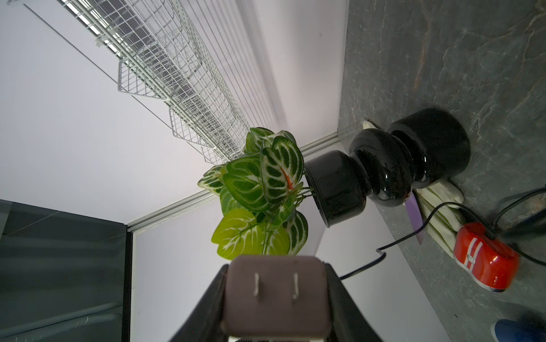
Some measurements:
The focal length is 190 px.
I need to know: is point (301, 297) nearer the camera than point (133, 216) is? Yes or no? Answer: yes
I need to know: is point (436, 228) nearer the camera than point (277, 243) is? Yes or no? Answer: no
I need to know: is point (373, 170) nearer the camera than point (200, 203) is? Yes or no? Answer: yes
how far apart point (465, 223) and point (301, 297)
In m, please. Answer: 0.31
Compute the depth of point (465, 223) in camera coordinates. In m, please. Answer: 0.26
Give me the direct distance from point (436, 228) to point (277, 243). In m, please. Answer: 0.30
What's the straight distance from point (200, 203) over to point (133, 216)? In m, please. Answer: 0.27
